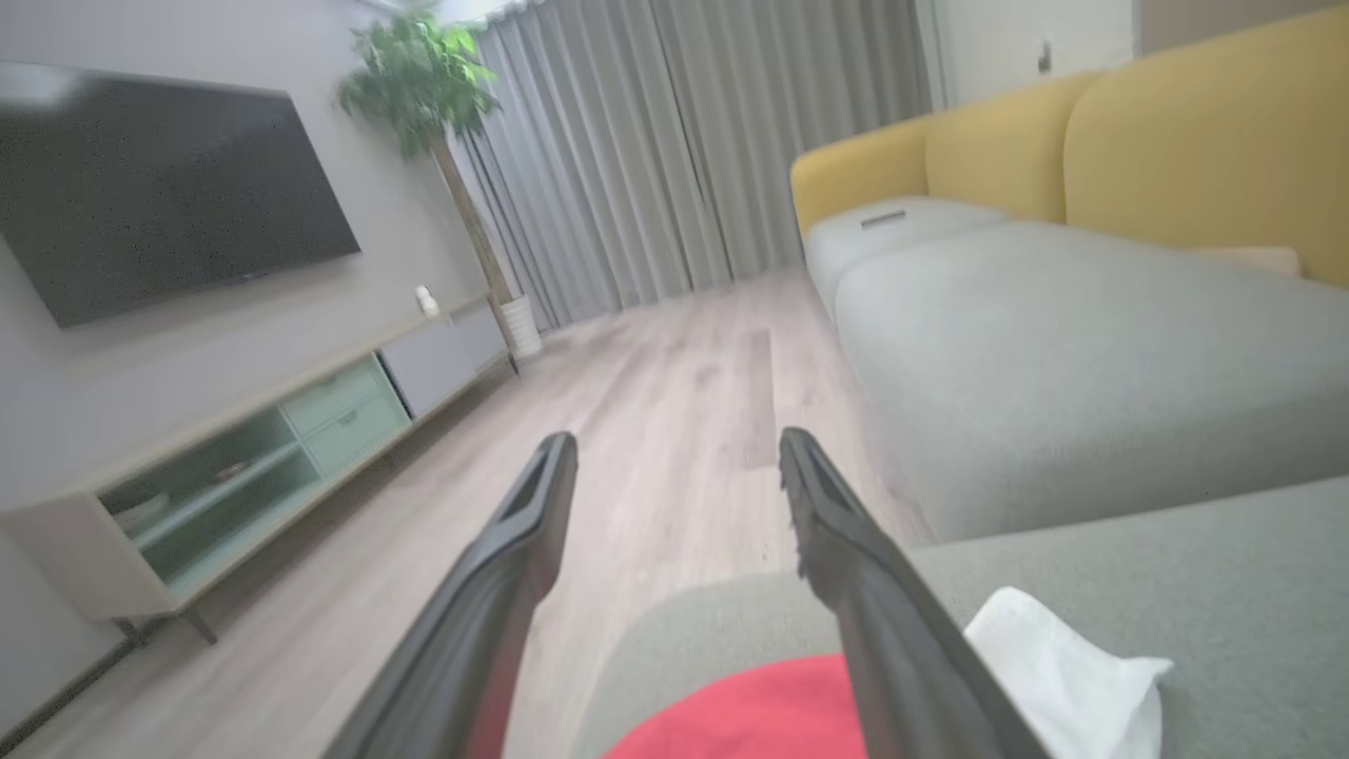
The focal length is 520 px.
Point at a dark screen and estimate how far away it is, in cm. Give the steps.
Position in the image: (159, 190)
Edge pixels: (137, 76), (193, 294)
Apparent span = sqrt((193 - 137)^2 + (294 - 76)^2) = 225 px
Real span: about 76.6 cm
Distance from the camera = focal length * real span / apparent span = 520 * 76.6 / 225 = 177.0 cm
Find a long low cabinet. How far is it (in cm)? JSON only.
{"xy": [265, 454], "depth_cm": 165.8}
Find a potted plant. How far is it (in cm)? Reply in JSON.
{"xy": [422, 84], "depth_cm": 271.1}
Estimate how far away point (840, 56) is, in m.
3.133
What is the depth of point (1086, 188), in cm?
124.7
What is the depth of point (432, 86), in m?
2.749
